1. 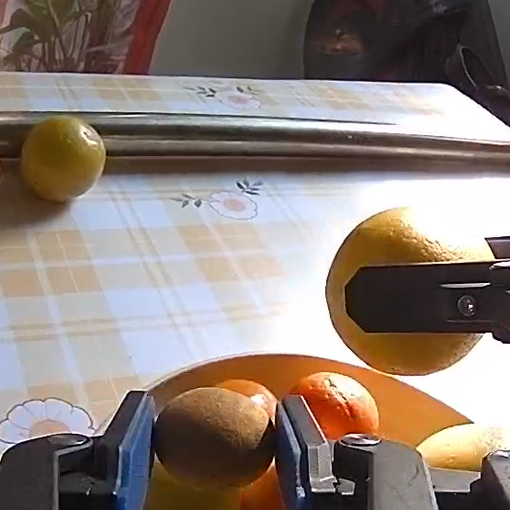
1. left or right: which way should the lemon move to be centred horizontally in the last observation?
right
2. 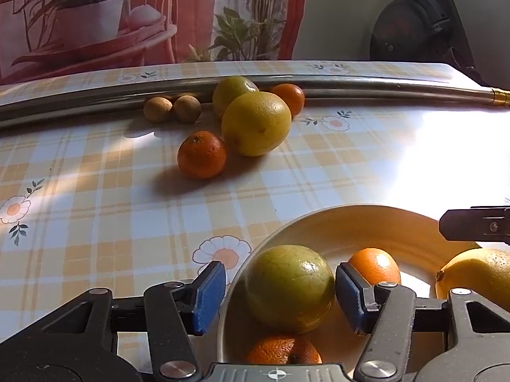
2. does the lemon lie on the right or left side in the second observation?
right
